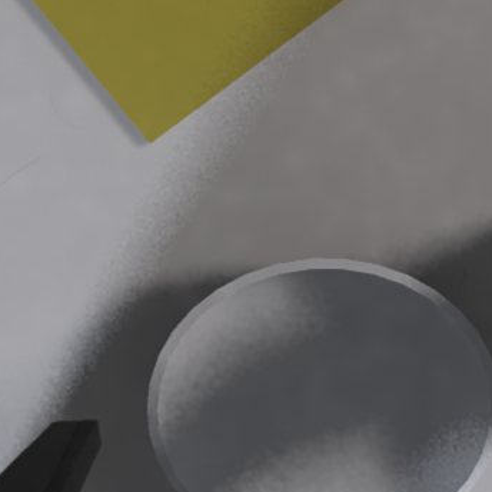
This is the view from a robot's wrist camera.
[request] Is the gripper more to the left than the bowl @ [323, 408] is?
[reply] no
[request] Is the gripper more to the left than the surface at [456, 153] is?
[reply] yes
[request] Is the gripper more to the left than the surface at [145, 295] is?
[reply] no
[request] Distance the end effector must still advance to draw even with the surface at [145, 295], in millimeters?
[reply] 109 mm
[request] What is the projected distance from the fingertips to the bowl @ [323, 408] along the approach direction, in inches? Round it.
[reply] 4 in
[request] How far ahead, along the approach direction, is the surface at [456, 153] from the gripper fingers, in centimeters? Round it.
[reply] 11 cm
